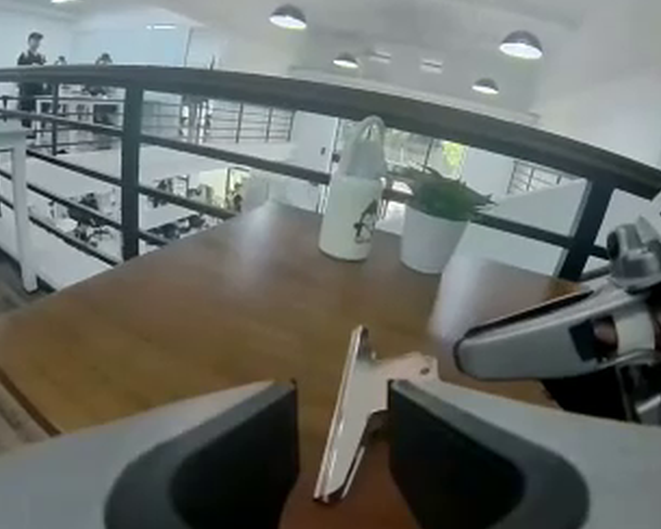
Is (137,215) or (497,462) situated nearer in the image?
(497,462)

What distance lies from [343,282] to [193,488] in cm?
37.5

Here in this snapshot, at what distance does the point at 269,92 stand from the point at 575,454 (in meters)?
0.866

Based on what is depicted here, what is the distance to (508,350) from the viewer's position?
0.168 metres

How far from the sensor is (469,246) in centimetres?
78.3

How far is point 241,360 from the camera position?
275mm

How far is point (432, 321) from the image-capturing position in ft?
1.265

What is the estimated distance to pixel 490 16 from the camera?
3.412 meters

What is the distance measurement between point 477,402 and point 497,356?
0.344 feet

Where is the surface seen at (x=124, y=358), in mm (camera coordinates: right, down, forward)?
(-167, 80, 243)

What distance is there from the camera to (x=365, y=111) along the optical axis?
0.702 m

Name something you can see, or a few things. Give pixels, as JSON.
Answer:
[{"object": "clip", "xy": [345, 408]}]

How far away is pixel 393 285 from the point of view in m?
0.456

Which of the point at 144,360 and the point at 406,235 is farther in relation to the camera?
the point at 406,235

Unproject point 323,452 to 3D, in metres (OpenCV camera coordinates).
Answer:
(-0.005, 0.127, 0.210)

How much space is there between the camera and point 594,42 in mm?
2932

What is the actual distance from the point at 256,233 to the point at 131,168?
79.3cm

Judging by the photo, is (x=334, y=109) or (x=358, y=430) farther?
(x=334, y=109)
